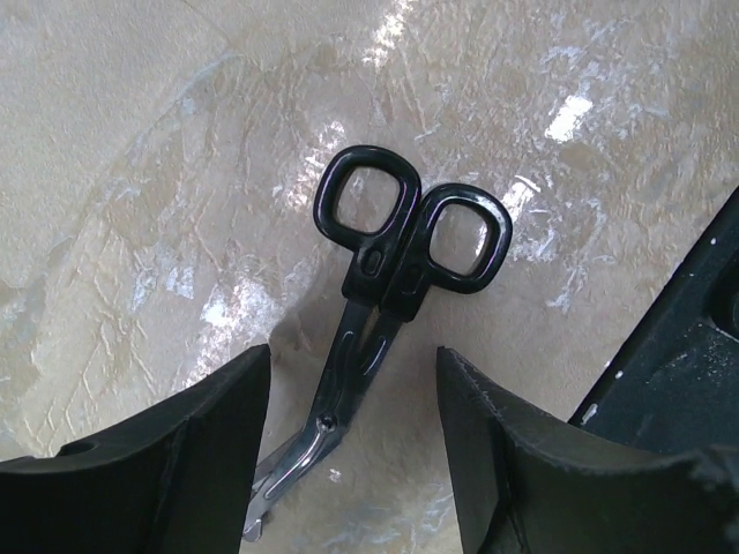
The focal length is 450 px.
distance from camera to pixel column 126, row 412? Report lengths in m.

Roughly 0.161 metres

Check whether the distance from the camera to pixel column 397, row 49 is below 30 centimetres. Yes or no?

Yes

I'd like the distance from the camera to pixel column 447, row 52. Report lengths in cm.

Roughly 13.6 centimetres

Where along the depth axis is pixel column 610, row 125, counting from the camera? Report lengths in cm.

Roughly 13.7 centimetres

